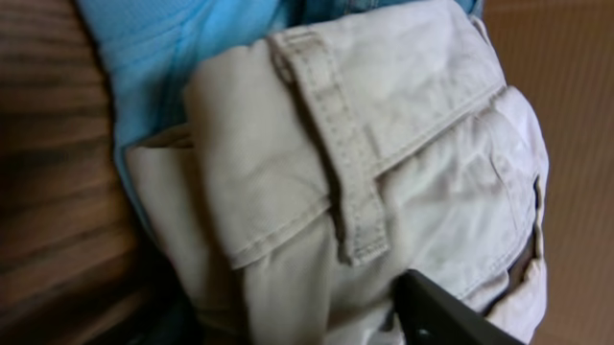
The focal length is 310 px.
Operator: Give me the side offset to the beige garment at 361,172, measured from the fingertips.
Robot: 1.3 centimeters right
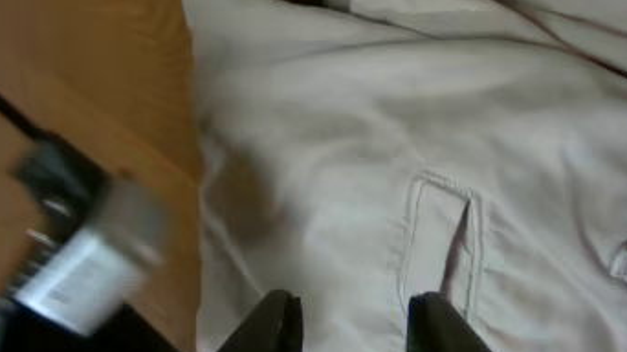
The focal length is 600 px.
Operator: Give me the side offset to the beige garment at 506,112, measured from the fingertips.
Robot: 4.5 centimeters right
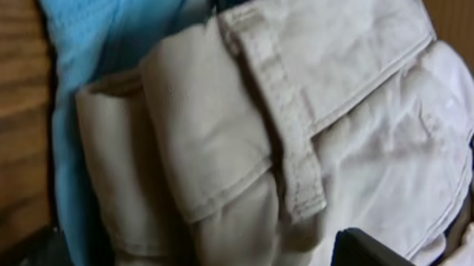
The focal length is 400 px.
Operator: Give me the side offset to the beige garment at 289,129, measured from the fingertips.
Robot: 2.1 centimeters right
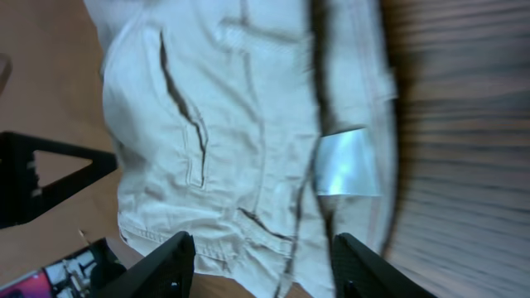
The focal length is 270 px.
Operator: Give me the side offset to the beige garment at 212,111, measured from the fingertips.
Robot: 3.4 centimeters left
